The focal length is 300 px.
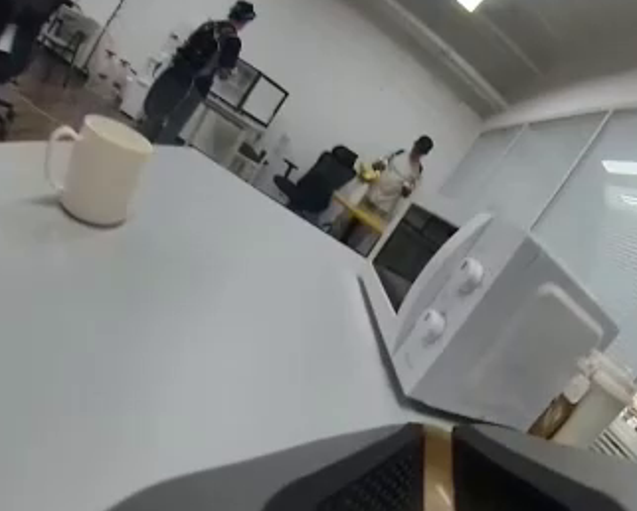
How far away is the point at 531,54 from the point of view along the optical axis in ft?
8.01

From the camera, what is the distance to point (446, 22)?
2735 millimetres

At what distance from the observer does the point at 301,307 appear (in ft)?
1.50

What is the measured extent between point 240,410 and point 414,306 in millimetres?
243

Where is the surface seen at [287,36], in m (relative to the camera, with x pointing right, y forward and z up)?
(-0.512, 3.223, 2.503)

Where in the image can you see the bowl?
(440, 508)

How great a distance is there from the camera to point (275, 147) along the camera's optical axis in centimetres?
348.8

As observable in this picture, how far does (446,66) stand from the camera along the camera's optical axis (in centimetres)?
314.6

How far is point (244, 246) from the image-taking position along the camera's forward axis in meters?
0.54

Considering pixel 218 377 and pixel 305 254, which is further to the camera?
pixel 305 254

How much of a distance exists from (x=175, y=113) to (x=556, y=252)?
3.04 m

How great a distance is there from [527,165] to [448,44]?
192.3cm

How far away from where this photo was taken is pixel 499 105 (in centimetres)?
293.3

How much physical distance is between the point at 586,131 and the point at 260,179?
323.9 centimetres

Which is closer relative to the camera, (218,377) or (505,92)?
(218,377)

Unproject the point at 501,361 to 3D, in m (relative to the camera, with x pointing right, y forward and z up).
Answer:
(0.224, 0.311, -0.136)

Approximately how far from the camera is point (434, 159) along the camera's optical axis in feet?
11.15

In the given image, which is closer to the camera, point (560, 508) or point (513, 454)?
point (560, 508)
